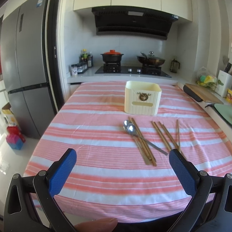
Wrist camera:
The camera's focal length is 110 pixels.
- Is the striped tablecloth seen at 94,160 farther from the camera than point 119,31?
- nope
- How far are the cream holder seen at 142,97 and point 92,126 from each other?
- approx. 24.6 cm
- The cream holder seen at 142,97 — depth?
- approx. 45.8 cm
